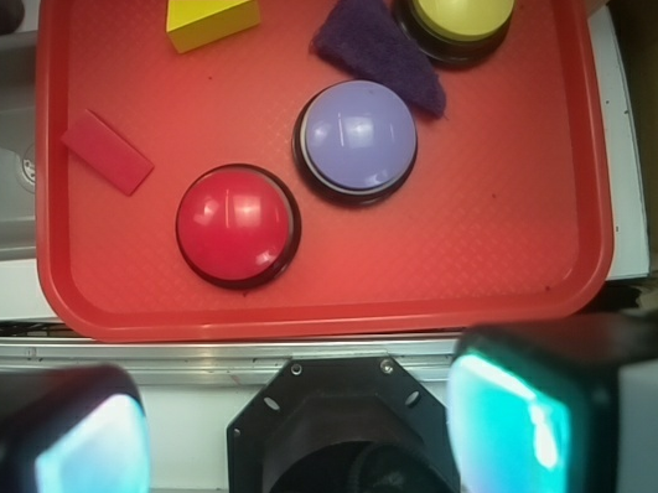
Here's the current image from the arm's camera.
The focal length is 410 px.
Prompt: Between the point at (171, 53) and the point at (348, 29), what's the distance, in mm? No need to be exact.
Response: 131 mm.

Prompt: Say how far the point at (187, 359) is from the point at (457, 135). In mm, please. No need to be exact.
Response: 252 mm.

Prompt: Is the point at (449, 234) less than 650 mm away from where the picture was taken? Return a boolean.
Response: True

